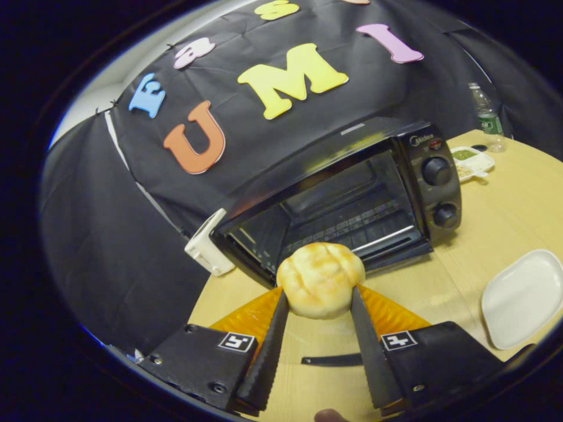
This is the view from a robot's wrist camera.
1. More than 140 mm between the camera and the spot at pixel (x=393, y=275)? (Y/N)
Y
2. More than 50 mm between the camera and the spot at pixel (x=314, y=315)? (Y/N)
Y
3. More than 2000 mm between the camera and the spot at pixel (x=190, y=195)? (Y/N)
N
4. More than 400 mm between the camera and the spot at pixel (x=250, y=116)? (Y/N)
Y
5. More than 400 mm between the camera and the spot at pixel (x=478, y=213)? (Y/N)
N
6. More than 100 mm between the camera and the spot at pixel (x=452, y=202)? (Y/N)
Y
